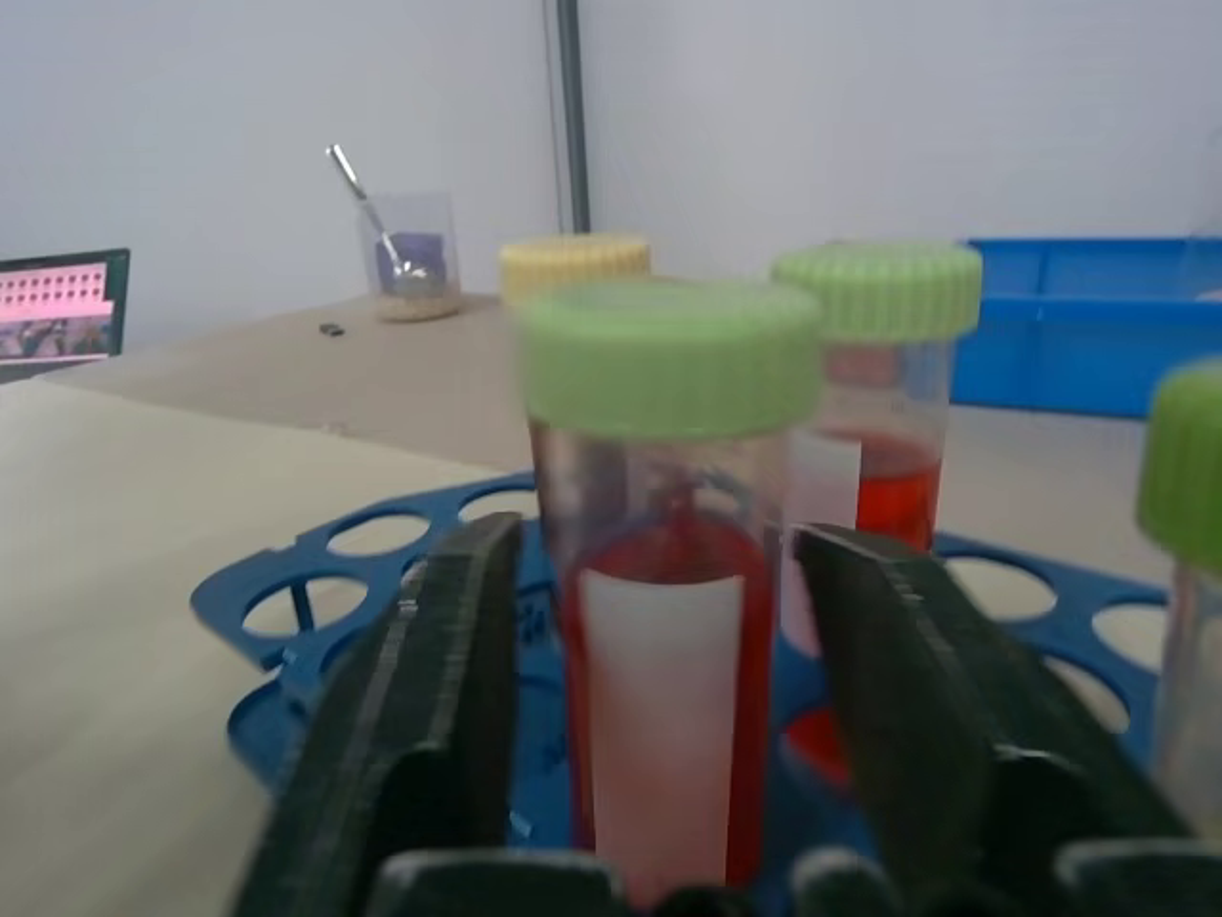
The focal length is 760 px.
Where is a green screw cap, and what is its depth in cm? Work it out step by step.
Location: (1180, 469)
Opposite edges: (1179, 371), (1179, 558)
Span in pixels = 558 − 371 = 187 px
True span ≈ 1.8 cm
Distance from the camera = focal length × true span ÷ span in pixels = 760 × 1.8 ÷ 187 = 7.3 cm
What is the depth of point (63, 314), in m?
0.938
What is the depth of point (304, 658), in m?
0.143
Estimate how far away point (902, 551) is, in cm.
9.0
